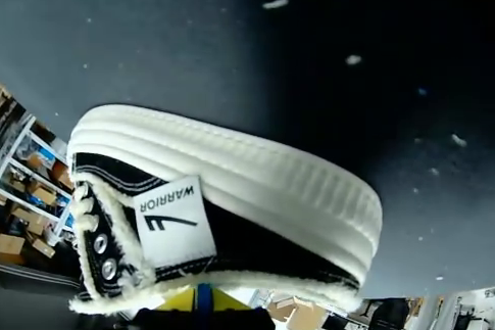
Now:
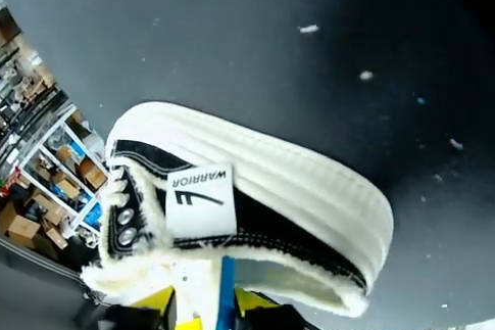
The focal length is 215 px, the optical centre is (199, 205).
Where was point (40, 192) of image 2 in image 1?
[18, 206]
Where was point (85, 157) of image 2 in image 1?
[56, 161]
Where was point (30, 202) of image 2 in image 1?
[10, 218]
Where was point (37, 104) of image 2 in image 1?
[0, 117]
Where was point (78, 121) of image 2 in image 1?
[42, 126]
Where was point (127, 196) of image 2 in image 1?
[96, 218]
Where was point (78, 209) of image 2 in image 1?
[58, 214]
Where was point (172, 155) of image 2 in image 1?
[135, 168]
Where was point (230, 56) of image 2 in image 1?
[178, 50]
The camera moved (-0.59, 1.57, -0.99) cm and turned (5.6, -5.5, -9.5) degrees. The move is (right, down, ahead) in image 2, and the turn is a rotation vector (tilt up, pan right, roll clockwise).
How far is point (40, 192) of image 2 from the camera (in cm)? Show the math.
Same point in image 1: (18, 206)
Lens distortion: too large to triangulate
Estimated depth ≈ 211.2 cm
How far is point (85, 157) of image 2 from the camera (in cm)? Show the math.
Same point in image 1: (56, 161)
Lens distortion: too large to triangulate
Estimated depth ≈ 251.2 cm
